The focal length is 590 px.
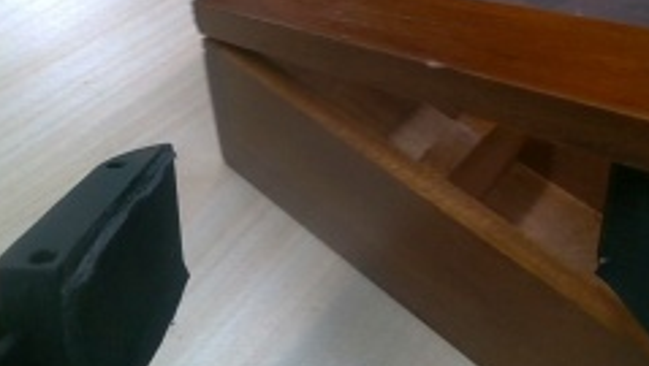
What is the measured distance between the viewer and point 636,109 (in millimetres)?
76

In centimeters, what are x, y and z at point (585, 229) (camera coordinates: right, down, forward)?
(7.8, 1.4, 17.7)

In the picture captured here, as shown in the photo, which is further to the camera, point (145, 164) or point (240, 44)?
point (240, 44)

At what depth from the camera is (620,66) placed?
8.6 centimetres

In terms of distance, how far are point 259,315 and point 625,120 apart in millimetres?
113

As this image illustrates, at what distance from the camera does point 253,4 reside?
0.447 ft

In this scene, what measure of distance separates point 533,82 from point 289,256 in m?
0.10

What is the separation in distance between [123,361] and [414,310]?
9.6 cm

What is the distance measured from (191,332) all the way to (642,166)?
120 mm

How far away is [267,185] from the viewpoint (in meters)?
0.18

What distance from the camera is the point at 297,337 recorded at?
160 millimetres

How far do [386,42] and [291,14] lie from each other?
0.109 feet

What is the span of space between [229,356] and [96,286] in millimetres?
92

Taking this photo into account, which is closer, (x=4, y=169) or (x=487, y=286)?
(x=487, y=286)

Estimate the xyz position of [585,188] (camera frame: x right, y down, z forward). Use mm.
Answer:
(80, 2, 179)

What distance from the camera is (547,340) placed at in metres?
0.12

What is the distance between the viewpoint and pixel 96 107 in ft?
0.66

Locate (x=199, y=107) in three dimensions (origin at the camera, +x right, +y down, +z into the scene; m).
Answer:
(-0.043, -0.027, 0.204)

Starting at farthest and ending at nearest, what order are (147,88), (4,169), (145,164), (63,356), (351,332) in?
(147,88), (4,169), (351,332), (145,164), (63,356)

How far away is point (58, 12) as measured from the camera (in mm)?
228

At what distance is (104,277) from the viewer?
73 mm

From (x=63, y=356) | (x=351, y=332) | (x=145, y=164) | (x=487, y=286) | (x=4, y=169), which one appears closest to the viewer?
(x=63, y=356)

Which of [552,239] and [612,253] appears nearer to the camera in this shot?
[612,253]
